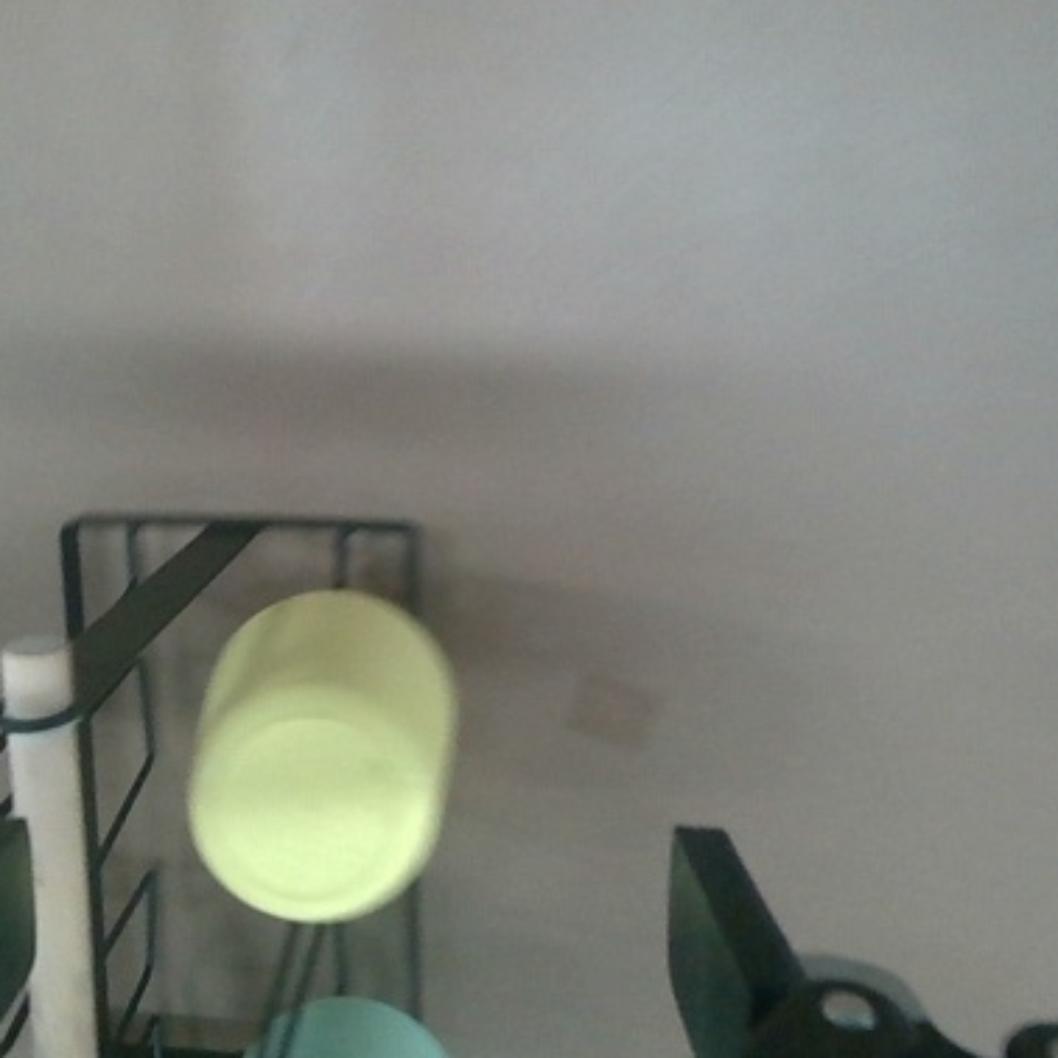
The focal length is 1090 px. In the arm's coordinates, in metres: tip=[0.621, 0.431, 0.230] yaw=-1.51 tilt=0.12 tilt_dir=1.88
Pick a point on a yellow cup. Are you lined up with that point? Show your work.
Yellow cup: pixel (331, 703)
Going straight down, the gripper lands at: (470, 531)
Error right in the picture ≈ -0.024 m
Error up in the picture ≈ -0.013 m
Picture right, in the arm's axes = (cos(yaw), sin(yaw)) = (cos(-1.51), sin(-1.51)) = (0.061, -0.998)
Picture up, in the arm's axes = (-sin(yaw), cos(yaw)) = (0.998, 0.061)
Move = error right × picture right + error up × picture up = -0.024 × (0.061, -0.998) + (-0.013) × (0.998, 0.061) = (-0.014, 0.023) m
New position = tip + move = (0.621, 0.431) + (-0.014, 0.023) = (0.607, 0.454) m
Distance to move = √((-0.014)² + 0.023²) = 0.027 m
Lined up (within 0.02 m)? 0.027 ≥ 0.02, so no
